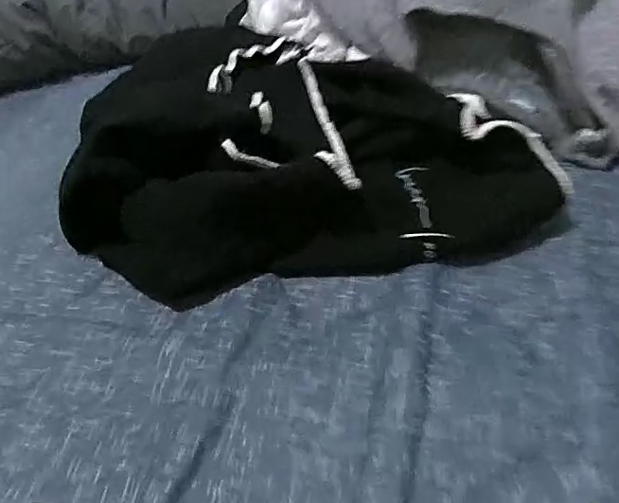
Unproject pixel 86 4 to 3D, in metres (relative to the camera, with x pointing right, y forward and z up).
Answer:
(-0.318, 0.753, 0.371)

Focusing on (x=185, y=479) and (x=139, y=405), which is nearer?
(x=185, y=479)

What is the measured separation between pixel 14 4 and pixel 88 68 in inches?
6.44

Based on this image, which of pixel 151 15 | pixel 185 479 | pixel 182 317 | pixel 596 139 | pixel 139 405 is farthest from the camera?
pixel 151 15

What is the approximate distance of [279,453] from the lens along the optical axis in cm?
27.4

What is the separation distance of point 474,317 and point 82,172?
287mm

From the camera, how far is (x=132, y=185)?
398 millimetres

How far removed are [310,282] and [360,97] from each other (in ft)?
0.512

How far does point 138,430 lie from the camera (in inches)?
11.59

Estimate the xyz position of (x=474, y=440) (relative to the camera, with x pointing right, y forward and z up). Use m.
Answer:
(0.081, 0.266, -0.090)

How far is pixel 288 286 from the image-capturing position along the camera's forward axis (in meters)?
0.375

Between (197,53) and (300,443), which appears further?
(197,53)

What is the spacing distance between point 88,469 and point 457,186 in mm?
301

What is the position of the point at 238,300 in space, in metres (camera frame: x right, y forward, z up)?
(-0.046, 0.370, -0.031)

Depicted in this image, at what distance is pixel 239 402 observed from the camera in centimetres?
30.4

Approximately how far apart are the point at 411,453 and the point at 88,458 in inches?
6.71

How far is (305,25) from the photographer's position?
22.57 inches

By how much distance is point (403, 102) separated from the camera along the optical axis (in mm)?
426

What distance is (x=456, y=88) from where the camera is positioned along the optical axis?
0.493 m

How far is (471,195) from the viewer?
395 millimetres

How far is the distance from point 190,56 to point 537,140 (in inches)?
11.97

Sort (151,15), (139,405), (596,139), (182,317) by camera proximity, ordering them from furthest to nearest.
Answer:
(151,15), (596,139), (182,317), (139,405)
